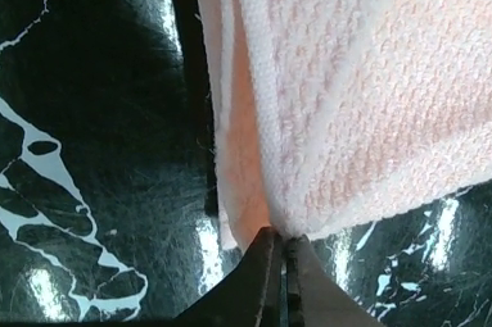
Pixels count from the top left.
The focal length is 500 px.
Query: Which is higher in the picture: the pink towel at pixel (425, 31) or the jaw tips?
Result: In the picture, the pink towel at pixel (425, 31) appears higher than the jaw tips.
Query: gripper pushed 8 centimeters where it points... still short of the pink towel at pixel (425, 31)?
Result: nope
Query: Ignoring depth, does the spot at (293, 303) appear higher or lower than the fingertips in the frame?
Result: The spot at (293, 303) is lower in the frame.
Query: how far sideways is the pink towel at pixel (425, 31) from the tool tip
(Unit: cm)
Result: About 4.1 centimeters right.
